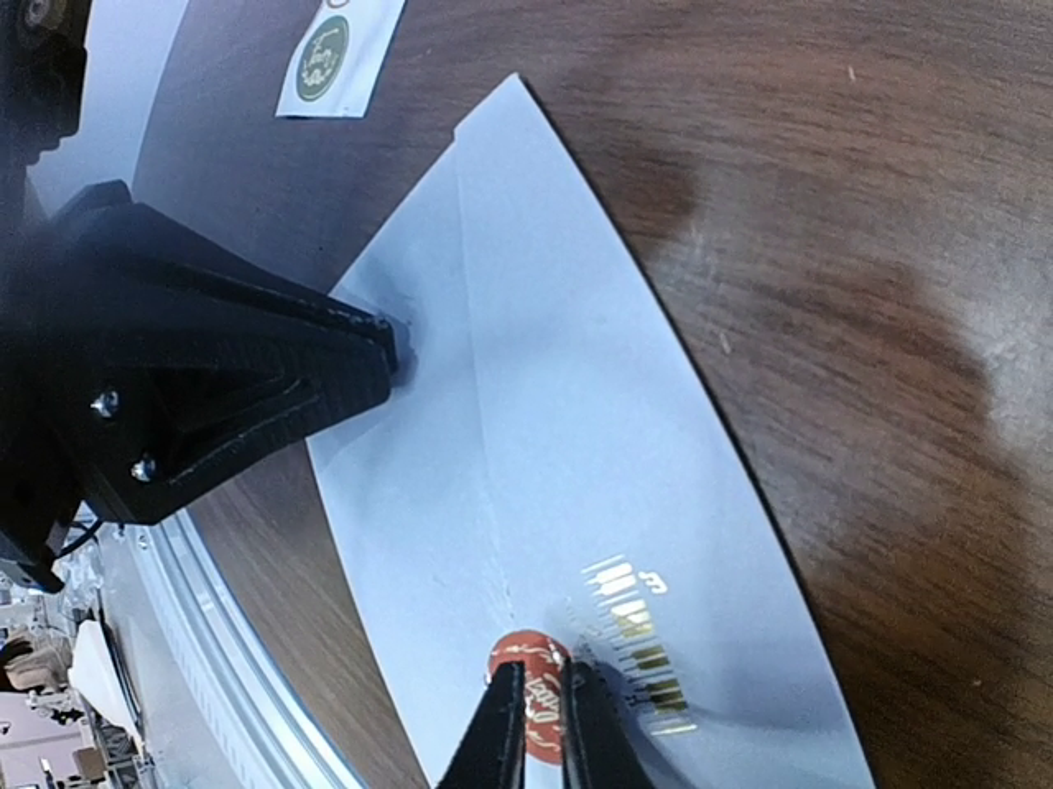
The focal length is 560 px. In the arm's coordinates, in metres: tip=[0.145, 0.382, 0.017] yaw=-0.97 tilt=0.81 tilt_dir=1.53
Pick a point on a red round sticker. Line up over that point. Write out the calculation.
Red round sticker: at (528, 648)
Going straight down, the gripper lands at: (549, 686)
Gap right in the picture ≈ -0.005 m
Gap up in the picture ≈ 0.006 m
Picture right, in the arm's axes = (cos(yaw), sin(yaw)) = (cos(-0.97), sin(-0.97)) = (0.565, -0.825)
Picture up, in the arm's axes = (-sin(yaw), cos(yaw)) = (0.825, 0.565)
Move = gap right * picture right + gap up * picture up = -0.005 * (0.565, -0.825) + 0.006 * (0.825, 0.565) = (0.002, 0.008) m
Target = tip + move = (0.145, 0.382) + (0.002, 0.008) = (0.147, 0.390) m
Length of the move = sqrt(0.002^2 + 0.008^2) = 0.008 m
Lined up already (within 0.02 m)? 0.008 < 0.02, so yes
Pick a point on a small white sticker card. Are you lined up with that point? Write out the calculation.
Small white sticker card: at (334, 66)
Going straight down, the gripper lands at: (549, 686)
Gap right in the picture ≈ -0.087 m
Gap up in the picture ≈ 0.167 m
Picture right, in the arm's axes = (cos(yaw), sin(yaw)) = (cos(-0.97), sin(-0.97)) = (0.565, -0.825)
Picture up, in the arm's axes = (-sin(yaw), cos(yaw)) = (0.825, 0.565)
Move = gap right * picture right + gap up * picture up = -0.087 * (0.565, -0.825) + 0.167 * (0.825, 0.565) = (0.089, 0.166) m
Target = tip + move = (0.145, 0.382) + (0.089, 0.166) = (0.234, 0.548) m
Length of the move = sqrt(0.089^2 + 0.166^2) = 0.188 m
Lined up (within 0.02 m)? 0.188 >= 0.02, so no
